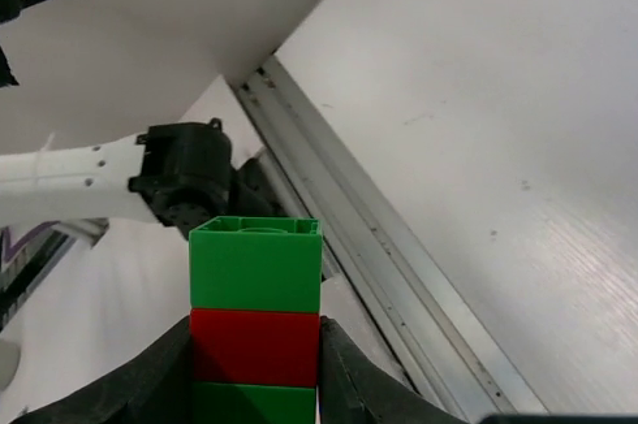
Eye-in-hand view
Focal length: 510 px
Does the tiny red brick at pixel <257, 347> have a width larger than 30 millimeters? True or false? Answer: false
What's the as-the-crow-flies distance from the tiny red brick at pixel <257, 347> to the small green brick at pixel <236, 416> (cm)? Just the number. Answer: 1.8
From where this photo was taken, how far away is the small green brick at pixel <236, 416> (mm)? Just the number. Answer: 126
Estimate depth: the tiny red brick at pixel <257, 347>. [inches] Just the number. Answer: 4.9
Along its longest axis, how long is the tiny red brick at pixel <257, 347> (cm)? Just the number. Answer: 3.0
